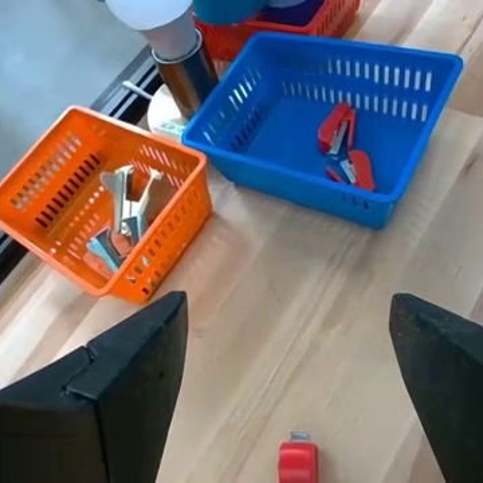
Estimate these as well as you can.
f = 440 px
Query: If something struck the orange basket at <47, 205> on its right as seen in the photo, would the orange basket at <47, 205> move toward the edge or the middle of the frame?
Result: The edge.
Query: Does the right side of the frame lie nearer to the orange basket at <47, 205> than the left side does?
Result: No.
